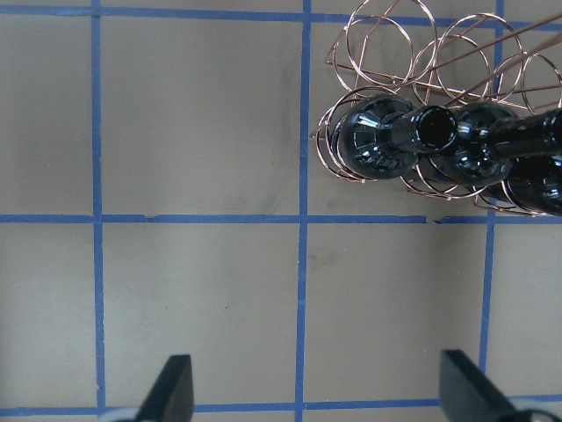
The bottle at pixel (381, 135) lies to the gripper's right.
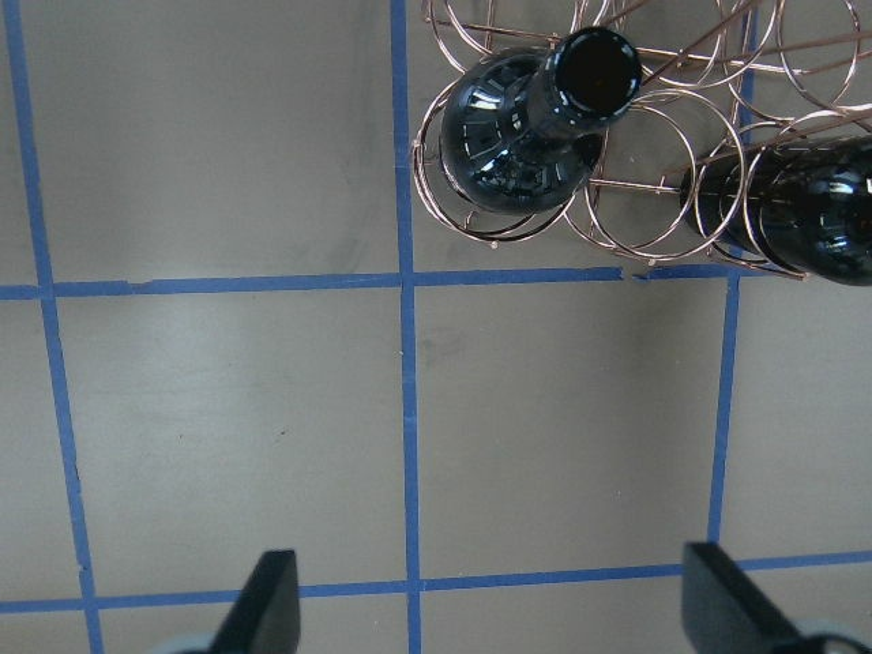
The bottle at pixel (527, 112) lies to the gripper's right.
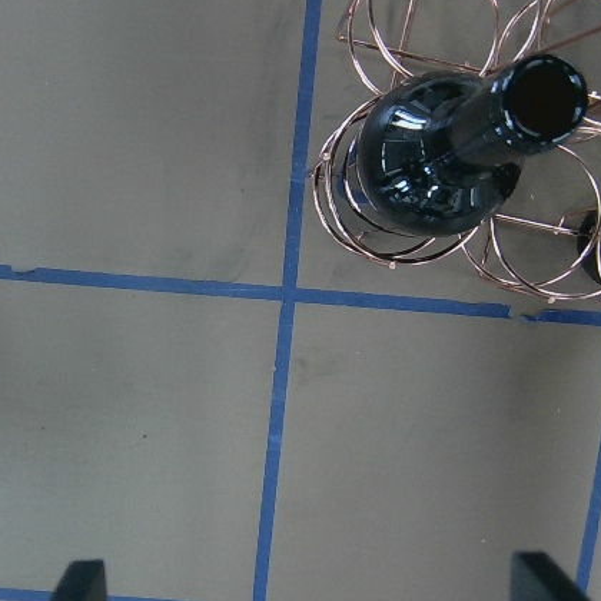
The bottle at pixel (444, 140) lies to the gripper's right.
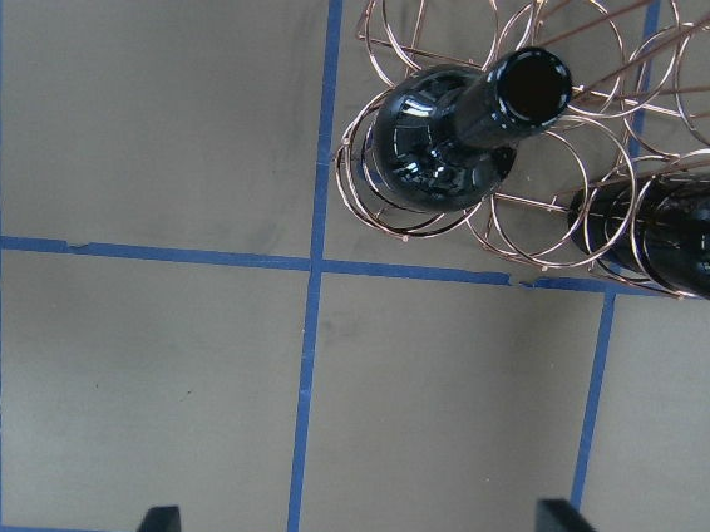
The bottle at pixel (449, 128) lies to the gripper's right.
